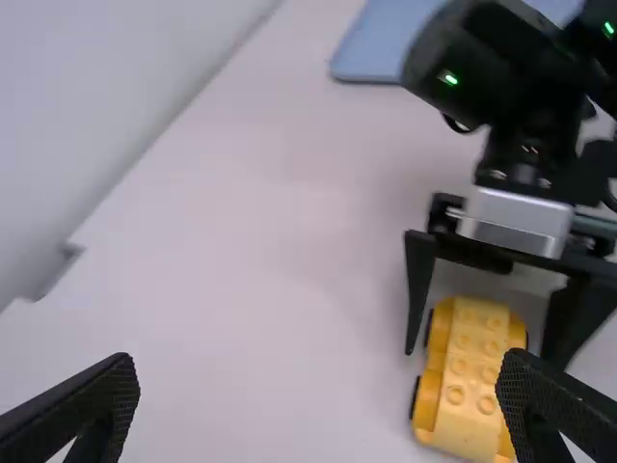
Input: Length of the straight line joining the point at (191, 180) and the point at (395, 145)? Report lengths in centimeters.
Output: A string stretched from the point at (191, 180) to the point at (395, 145) would measure 22.8 cm.
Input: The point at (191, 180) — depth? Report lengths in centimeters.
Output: The point at (191, 180) sits 42.0 cm from the camera.
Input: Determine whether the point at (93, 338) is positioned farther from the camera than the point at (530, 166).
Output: yes
